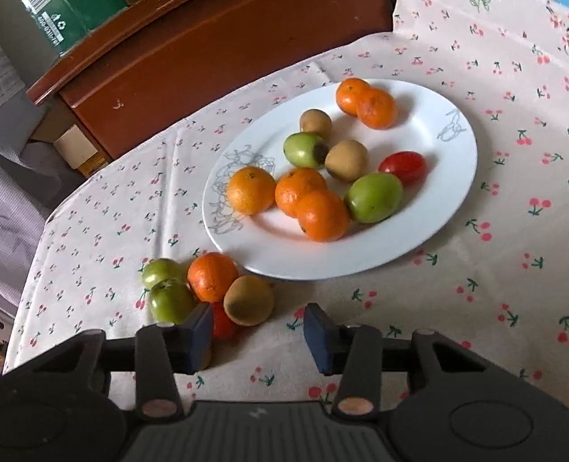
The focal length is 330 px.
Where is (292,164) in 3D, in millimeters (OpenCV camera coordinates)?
(6, -49, 241)

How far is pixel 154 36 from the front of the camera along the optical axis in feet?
1.04

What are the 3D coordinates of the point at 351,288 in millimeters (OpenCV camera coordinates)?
(36, 31, 175)

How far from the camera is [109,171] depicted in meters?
0.41

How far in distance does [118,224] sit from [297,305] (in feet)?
0.76

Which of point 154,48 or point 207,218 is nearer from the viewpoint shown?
point 207,218

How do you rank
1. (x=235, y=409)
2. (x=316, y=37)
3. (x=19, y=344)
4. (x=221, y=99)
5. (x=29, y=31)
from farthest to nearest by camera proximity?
(x=29, y=31), (x=221, y=99), (x=316, y=37), (x=19, y=344), (x=235, y=409)

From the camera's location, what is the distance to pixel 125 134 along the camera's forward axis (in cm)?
40.1

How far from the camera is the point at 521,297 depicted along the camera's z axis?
13.1cm

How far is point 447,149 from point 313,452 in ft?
0.67

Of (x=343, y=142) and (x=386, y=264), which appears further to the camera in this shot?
(x=343, y=142)

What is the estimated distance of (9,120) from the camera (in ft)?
1.48

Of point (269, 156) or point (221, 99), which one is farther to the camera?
point (221, 99)

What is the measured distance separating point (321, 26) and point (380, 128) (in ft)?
0.67

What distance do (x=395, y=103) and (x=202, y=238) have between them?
0.595ft

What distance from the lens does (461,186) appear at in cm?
17.1

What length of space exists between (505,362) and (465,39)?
289 millimetres

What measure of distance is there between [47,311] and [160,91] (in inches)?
11.49

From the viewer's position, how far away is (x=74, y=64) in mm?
301

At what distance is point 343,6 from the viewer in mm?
331

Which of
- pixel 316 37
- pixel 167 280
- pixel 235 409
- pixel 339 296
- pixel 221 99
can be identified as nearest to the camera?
pixel 235 409

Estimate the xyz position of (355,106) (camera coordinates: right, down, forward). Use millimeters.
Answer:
(58, -99, 250)

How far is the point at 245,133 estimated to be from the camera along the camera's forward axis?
11.75 inches
